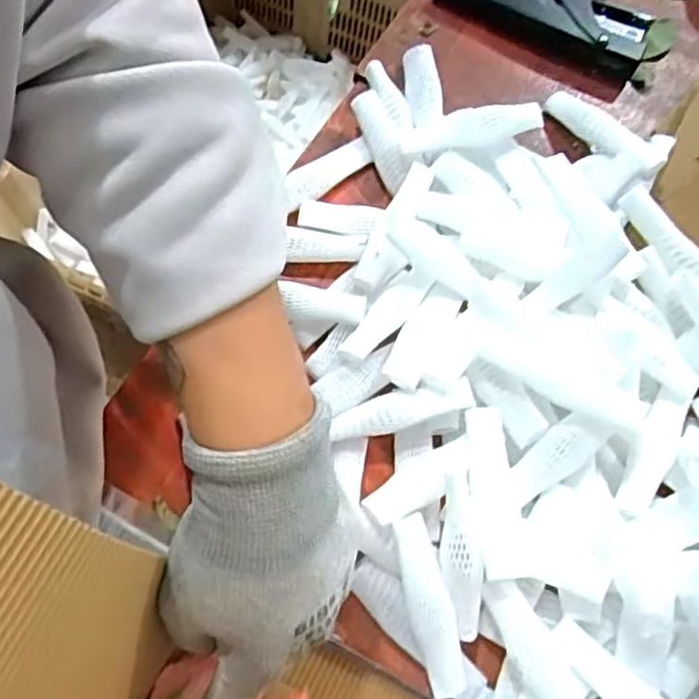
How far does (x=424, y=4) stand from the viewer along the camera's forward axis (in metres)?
0.520

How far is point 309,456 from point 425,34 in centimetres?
38.6

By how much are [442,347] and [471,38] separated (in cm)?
24.9

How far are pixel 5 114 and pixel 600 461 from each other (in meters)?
0.353

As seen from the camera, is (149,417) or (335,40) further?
(335,40)

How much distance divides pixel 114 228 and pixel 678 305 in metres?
0.338

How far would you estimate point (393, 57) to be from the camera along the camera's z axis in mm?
507

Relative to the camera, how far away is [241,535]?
0.854 feet

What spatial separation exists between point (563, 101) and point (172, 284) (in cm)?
36.9

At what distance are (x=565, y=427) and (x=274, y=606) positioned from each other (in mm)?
196

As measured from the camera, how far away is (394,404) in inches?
15.86

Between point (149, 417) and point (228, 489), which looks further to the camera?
point (149, 417)

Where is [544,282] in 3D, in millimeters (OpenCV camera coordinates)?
(112, -39, 411)

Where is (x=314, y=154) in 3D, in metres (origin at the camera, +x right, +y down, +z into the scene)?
(-0.024, -0.134, 0.480)

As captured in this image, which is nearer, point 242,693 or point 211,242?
point 211,242

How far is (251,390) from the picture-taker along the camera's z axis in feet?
0.858

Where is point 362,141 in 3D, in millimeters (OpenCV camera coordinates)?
(9, -144, 484)

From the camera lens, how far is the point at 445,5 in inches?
20.34

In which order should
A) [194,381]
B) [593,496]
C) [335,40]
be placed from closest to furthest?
[194,381]
[593,496]
[335,40]

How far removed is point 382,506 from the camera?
1.237 ft

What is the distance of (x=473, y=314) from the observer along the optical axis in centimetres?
42.7

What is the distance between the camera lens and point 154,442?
0.419 meters

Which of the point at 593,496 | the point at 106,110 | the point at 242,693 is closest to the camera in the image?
the point at 106,110
